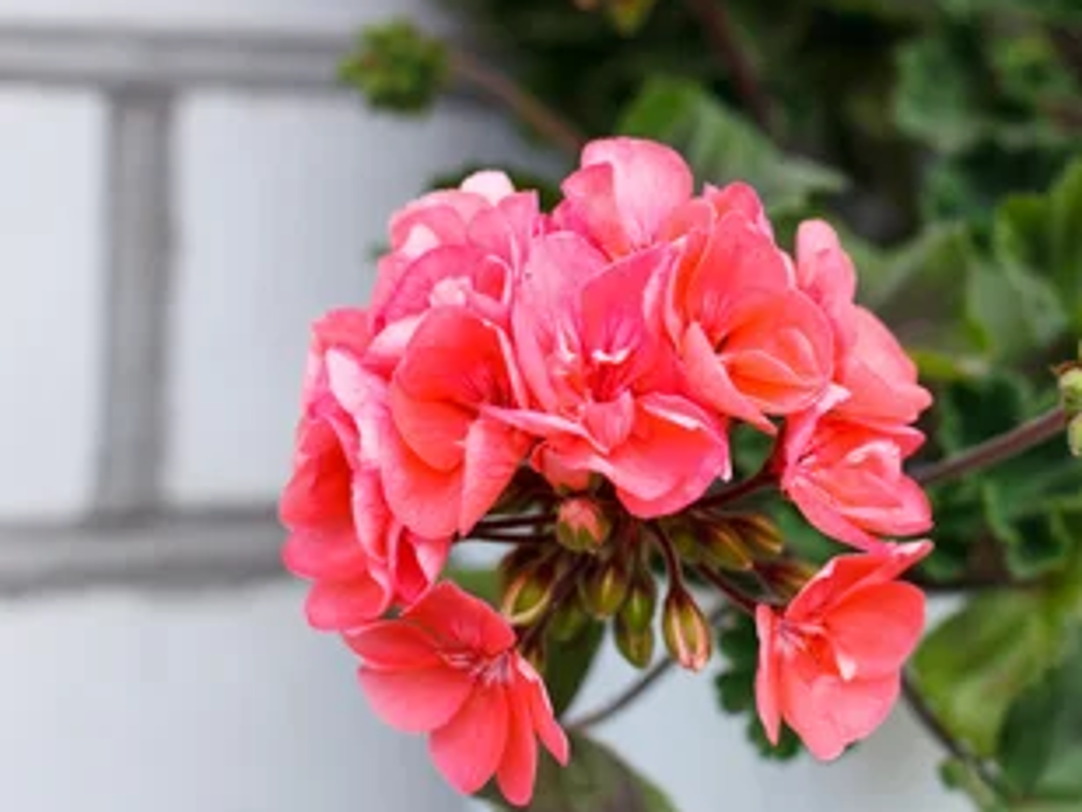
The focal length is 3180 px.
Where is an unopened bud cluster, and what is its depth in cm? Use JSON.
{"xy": [639, 575], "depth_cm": 46.5}
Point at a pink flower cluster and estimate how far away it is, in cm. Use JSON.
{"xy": [607, 421], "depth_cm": 43.7}
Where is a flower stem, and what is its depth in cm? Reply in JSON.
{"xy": [726, 43], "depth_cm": 62.8}
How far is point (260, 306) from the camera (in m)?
0.69
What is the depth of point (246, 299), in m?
0.69
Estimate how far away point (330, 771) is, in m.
0.69
